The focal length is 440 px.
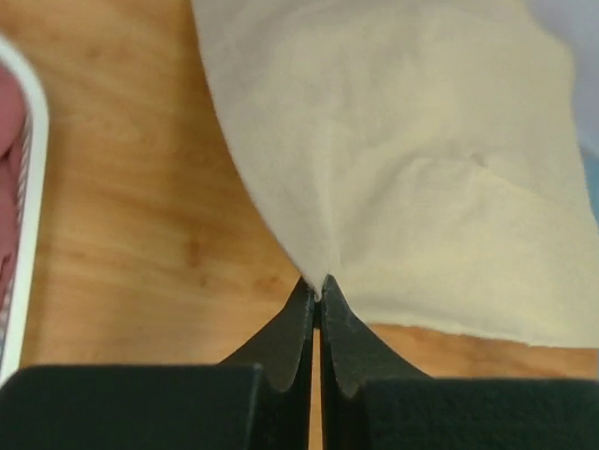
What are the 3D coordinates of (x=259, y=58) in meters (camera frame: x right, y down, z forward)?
(-0.034, -0.144, 0.382)

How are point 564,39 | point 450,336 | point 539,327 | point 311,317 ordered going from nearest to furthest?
point 311,317 → point 539,327 → point 450,336 → point 564,39

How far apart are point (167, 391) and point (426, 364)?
597 mm

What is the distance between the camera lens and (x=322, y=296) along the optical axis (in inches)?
4.79

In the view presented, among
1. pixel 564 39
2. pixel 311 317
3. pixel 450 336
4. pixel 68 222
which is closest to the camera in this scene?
pixel 311 317

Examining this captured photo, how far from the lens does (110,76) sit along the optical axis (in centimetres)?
42.6

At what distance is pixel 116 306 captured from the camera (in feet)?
1.32

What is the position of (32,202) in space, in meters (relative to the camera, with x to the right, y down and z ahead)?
(-0.180, -0.015, 0.303)

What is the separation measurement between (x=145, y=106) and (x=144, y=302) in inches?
7.45

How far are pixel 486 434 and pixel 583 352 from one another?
0.92 metres

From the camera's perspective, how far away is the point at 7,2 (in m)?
0.39

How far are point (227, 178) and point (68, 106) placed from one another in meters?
0.16

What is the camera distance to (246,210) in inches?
18.80

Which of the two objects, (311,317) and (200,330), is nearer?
(311,317)

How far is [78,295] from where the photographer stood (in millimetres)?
388

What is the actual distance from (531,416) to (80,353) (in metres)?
0.42

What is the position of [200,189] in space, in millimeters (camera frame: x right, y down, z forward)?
(-100, -36, 455)

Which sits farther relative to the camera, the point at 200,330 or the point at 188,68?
the point at 188,68

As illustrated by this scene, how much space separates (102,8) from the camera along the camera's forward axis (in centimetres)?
43.1

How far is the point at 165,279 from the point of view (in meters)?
0.43

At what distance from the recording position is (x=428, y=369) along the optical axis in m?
0.58

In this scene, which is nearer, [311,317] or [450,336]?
[311,317]

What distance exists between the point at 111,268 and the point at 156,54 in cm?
21.8
